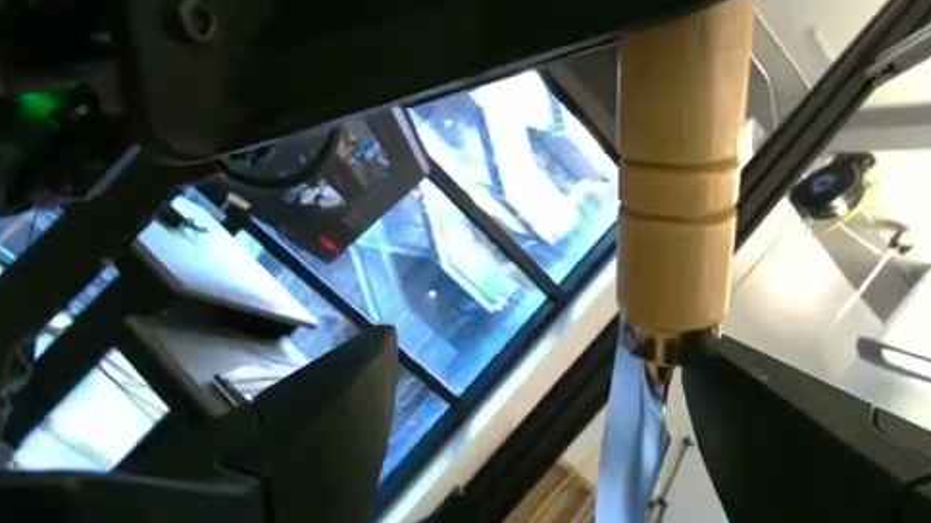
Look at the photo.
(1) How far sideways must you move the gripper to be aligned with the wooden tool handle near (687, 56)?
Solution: right 14 mm
